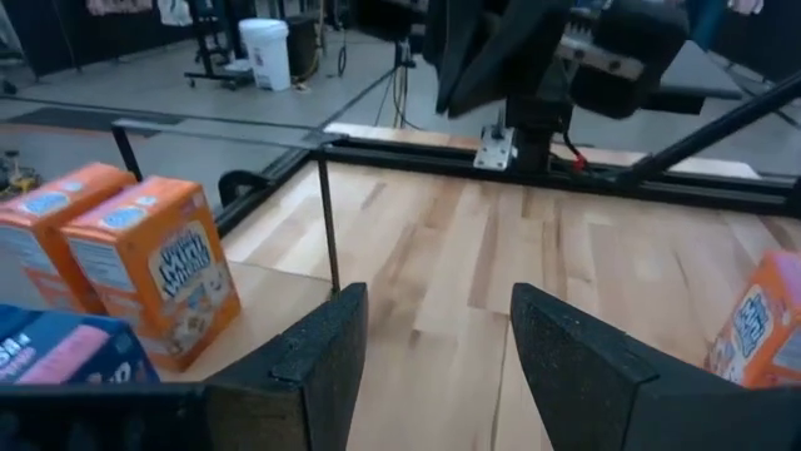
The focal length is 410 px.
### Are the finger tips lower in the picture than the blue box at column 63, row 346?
no

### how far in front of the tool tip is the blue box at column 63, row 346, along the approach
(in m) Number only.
0.036

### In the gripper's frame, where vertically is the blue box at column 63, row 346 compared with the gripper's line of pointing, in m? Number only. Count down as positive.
+0.042

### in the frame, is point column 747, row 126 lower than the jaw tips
no

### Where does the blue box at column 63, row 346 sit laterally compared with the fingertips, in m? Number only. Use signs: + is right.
-0.145

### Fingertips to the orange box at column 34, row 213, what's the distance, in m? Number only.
0.274

